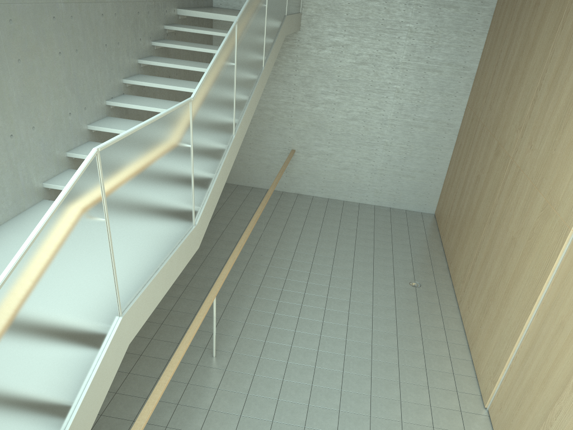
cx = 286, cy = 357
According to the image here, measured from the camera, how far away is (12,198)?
13.5ft

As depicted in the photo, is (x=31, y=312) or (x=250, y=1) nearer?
(x=31, y=312)

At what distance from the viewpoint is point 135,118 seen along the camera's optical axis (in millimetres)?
6104

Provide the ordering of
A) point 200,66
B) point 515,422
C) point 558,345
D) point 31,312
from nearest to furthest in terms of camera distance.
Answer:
point 31,312 < point 558,345 < point 515,422 < point 200,66

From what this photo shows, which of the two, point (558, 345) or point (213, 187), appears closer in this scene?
point (558, 345)

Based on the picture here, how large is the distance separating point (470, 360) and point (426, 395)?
101cm

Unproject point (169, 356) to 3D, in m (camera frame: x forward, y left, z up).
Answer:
(5.35, 1.31, 0.01)

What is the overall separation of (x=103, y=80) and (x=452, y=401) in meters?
5.20

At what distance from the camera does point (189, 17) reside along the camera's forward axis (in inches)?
289

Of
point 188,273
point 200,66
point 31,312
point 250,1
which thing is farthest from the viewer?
point 188,273

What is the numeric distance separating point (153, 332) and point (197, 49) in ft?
12.3

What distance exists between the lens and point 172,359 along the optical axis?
3.96m

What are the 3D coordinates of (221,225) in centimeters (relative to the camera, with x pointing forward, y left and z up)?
(831, 113, 230)

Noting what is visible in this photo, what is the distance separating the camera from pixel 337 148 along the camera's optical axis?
30.6ft

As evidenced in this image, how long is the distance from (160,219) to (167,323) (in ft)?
8.41

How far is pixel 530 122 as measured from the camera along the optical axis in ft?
17.2

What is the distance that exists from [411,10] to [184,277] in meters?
5.92

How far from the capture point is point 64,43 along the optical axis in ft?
14.6

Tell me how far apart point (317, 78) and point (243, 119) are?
4.31 meters

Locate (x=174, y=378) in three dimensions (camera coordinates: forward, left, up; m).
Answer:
(5.06, 1.19, -0.23)

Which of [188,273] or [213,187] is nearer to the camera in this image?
[213,187]

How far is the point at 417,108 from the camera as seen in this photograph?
872 centimetres

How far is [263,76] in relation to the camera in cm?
594
